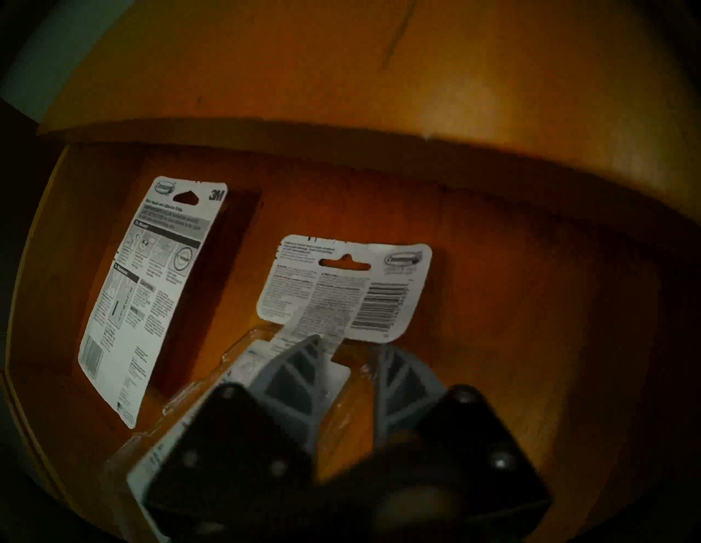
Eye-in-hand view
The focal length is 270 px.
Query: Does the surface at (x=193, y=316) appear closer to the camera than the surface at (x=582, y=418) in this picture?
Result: nope
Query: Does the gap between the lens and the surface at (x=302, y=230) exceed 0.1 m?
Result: yep
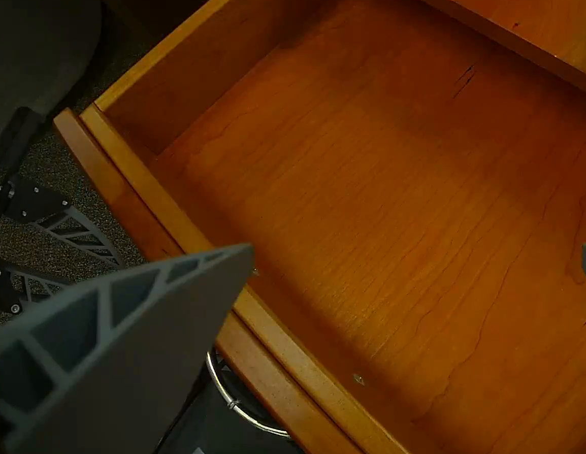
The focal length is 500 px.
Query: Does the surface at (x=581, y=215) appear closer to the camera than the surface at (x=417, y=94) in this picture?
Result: yep
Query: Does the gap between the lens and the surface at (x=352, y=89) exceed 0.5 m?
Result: nope
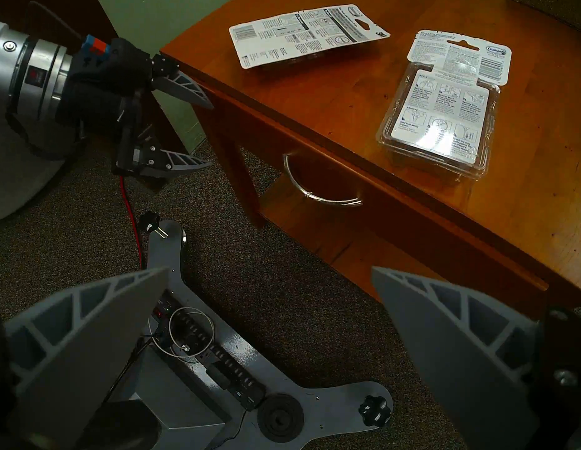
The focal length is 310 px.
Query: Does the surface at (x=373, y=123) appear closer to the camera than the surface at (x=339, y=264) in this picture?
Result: yep
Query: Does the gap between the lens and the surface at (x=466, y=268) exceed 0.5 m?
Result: nope
